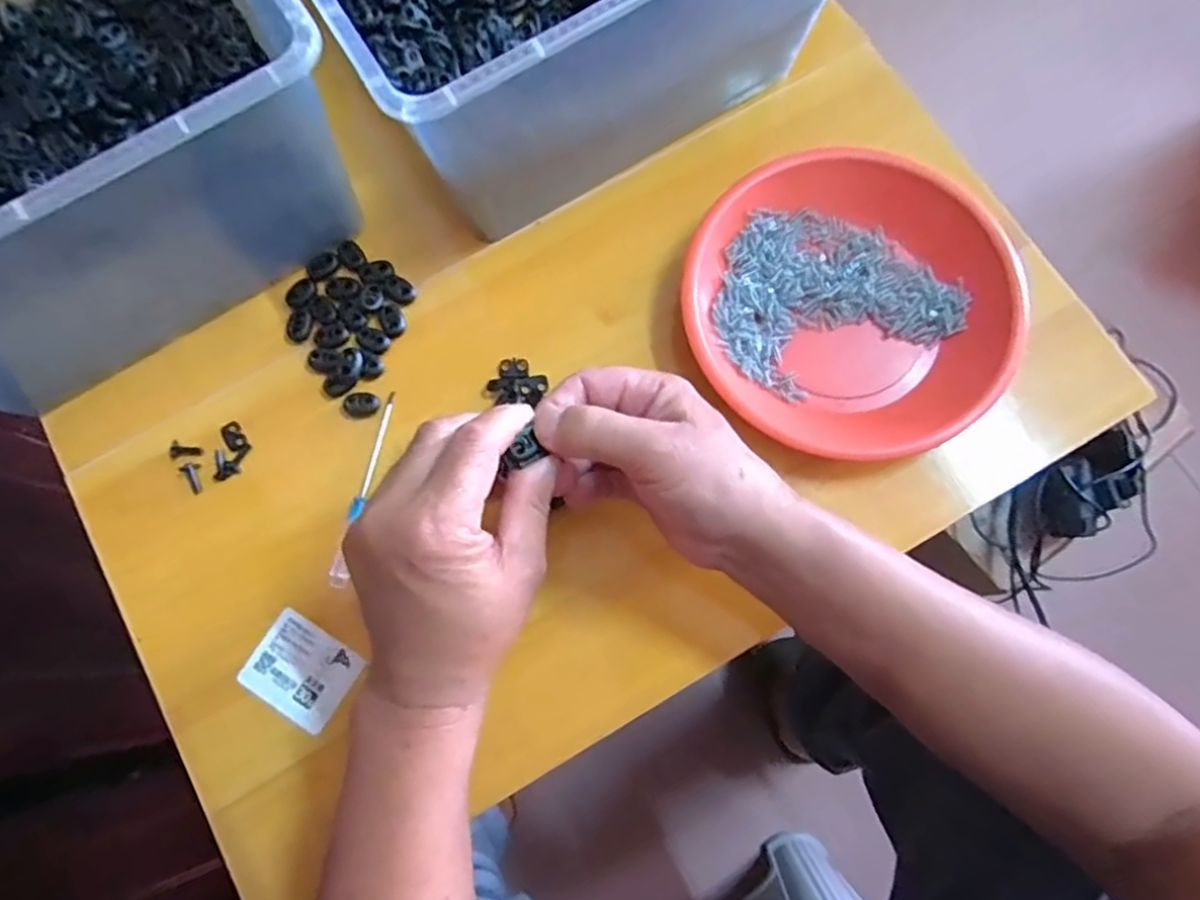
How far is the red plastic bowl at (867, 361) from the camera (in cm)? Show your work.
Edge pixels: (681, 304), (1029, 304)
True size: about 21.1 cm
Size in the image = 1029 - 681 = 348 px
Focal length: about 660 px
Distance = focal length * true size / size in the image = 660 * 21.1 / 348 = 40.0 cm
